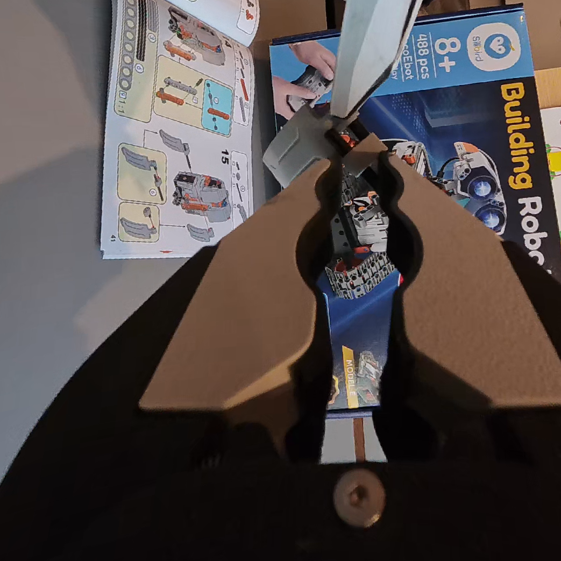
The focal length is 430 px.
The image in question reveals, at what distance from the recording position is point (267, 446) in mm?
66

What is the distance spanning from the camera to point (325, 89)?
34.6 cm

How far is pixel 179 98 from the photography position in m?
0.309

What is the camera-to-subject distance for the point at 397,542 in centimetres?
5.2

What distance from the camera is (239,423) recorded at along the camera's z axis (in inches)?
2.79

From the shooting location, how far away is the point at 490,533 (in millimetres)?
50

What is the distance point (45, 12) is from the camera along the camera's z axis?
9.80 inches

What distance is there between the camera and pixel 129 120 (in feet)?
0.934

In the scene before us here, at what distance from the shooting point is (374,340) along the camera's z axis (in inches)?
13.85
